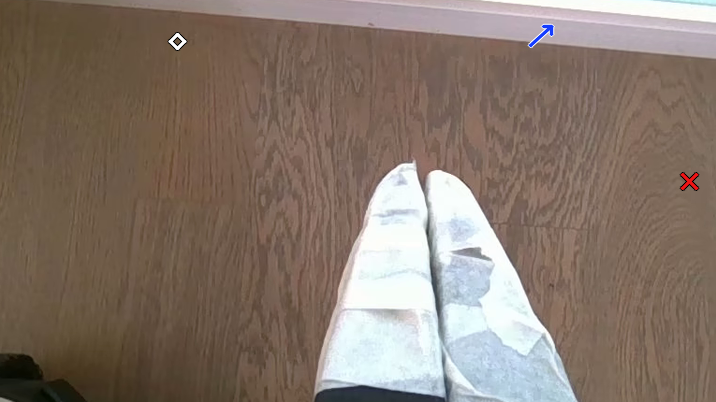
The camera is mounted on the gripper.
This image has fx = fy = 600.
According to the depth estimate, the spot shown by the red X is 27.7 inches from the camera.
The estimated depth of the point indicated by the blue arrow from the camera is 27.6 inches.
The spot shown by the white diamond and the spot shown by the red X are 24.5 inches apart.
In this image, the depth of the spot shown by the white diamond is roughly 27.9 inches.
